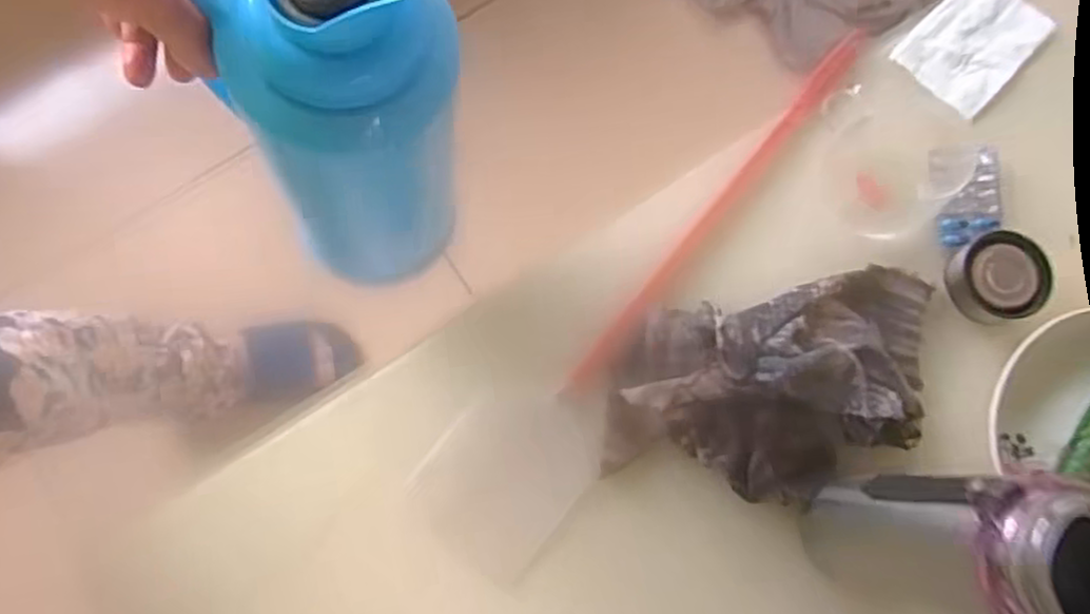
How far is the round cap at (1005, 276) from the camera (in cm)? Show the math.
Opposite edges: (943, 277), (1053, 278)
Physical span ~ 8.5 cm
Apparent span = sqrt((1053 - 943)**2 + (278 - 277)**2) = 110 px
Focal length ~ 780 px
Depth = focal length * physical span / apparent span = 780 * 8.5 / 110 = 60.3 cm
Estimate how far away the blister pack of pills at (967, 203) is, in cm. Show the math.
Opposite edges: (998, 153), (941, 247)
Physical span ~ 8.8 cm
Apparent span = sqrt((998 - 941)**2 + (247 - 153)**2) = 110 px
Depth = focal length * physical span / apparent span = 780 * 8.8 / 110 = 62.4 cm
